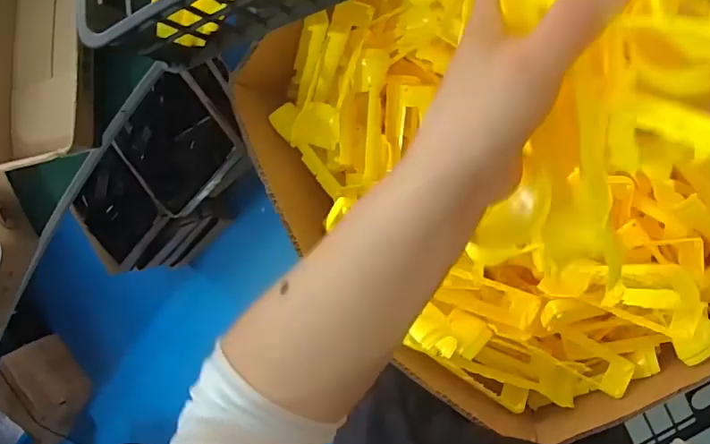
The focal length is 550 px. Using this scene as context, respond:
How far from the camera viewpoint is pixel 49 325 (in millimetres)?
1505

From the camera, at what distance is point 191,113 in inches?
41.31

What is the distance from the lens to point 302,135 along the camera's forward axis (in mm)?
595

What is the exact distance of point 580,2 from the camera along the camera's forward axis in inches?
7.17

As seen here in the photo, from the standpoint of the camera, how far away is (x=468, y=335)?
53.3 centimetres

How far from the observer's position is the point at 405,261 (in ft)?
0.758

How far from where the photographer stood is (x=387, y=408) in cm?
54.6

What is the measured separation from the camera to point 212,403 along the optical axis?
0.911 ft

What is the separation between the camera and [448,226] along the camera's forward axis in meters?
0.228
